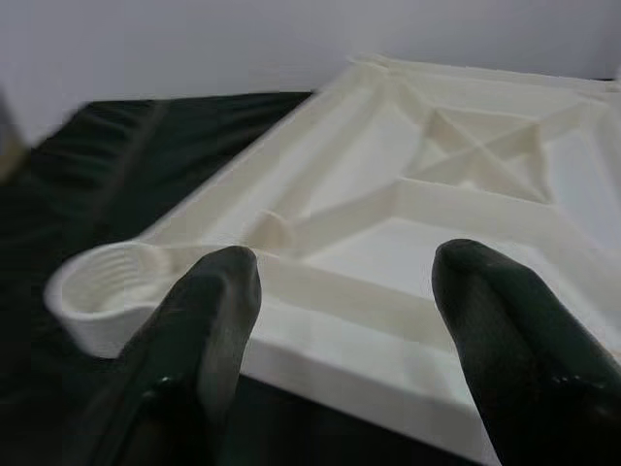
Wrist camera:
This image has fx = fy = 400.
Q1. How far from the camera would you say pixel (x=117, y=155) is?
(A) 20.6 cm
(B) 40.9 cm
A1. (B)

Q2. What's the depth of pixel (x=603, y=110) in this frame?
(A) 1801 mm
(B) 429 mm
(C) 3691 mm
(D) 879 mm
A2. (B)

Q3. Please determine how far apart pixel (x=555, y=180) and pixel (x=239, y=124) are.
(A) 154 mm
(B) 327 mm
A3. (B)

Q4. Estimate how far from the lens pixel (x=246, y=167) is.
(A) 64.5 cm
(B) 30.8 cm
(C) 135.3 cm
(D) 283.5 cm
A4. (B)

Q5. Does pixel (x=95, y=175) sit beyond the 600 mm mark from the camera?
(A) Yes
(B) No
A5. (B)

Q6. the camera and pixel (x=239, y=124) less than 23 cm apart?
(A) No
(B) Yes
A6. (A)

